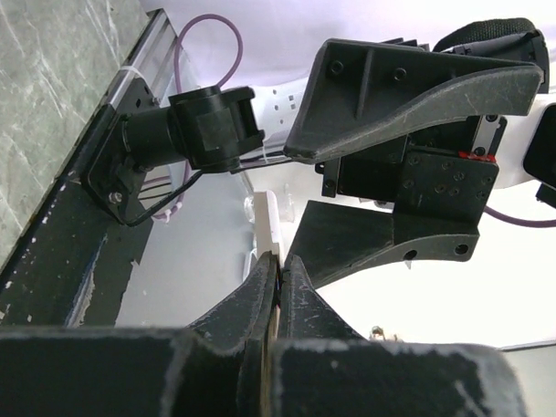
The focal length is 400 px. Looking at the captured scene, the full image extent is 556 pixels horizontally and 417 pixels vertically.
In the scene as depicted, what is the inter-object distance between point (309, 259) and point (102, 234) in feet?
0.906

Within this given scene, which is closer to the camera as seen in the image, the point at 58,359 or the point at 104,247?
the point at 58,359

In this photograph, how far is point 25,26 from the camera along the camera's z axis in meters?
0.350

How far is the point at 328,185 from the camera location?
0.799 feet

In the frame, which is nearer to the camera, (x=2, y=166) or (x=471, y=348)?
(x=471, y=348)

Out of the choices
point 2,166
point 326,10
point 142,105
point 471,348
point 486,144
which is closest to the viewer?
point 471,348

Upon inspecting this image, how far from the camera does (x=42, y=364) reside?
34mm

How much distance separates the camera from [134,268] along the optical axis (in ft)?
1.405

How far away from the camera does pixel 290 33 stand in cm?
64.9

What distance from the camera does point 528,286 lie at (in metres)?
1.405

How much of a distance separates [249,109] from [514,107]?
11.37 inches

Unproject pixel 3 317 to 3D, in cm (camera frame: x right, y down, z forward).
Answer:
(-18.8, 7.5, 27.7)

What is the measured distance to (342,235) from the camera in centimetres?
20.3

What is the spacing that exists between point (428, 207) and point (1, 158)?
0.999 ft

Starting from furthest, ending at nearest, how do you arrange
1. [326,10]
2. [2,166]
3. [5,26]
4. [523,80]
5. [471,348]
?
[326,10] → [5,26] → [2,166] → [523,80] → [471,348]

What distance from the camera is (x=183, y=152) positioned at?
436 mm

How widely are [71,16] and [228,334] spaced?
0.450 meters

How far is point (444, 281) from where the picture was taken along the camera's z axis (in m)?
1.374

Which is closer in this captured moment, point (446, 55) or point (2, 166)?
point (446, 55)

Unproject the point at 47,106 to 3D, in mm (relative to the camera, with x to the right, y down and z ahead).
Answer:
(-202, -90, 356)

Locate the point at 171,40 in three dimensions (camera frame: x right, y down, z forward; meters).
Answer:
(-0.171, -0.270, 0.645)

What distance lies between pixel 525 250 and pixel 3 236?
1.360 m
